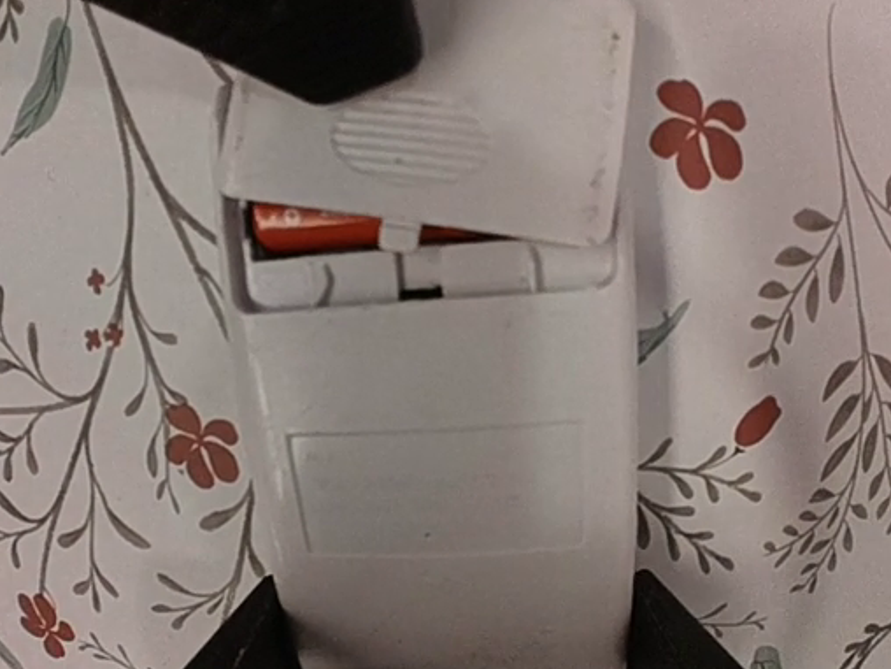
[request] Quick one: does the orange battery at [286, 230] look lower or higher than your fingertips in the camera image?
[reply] Higher.
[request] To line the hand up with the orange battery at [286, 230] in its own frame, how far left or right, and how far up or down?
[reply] 2.1 centimetres left, 6.4 centimetres up.
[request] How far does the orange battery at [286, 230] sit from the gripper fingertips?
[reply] 6.8 centimetres.
